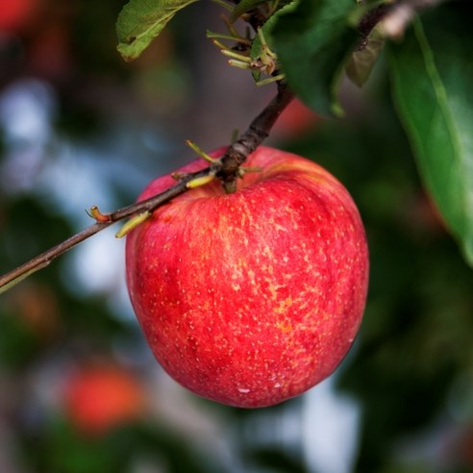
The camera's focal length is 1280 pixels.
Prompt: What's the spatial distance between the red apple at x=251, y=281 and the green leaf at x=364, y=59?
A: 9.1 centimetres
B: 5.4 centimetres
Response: A

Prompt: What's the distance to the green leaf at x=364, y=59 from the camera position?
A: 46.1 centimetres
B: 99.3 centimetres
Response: A

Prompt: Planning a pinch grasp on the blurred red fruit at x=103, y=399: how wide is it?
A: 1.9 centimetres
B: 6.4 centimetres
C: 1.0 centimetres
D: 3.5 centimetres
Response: B

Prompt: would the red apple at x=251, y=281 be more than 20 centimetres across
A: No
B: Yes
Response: A

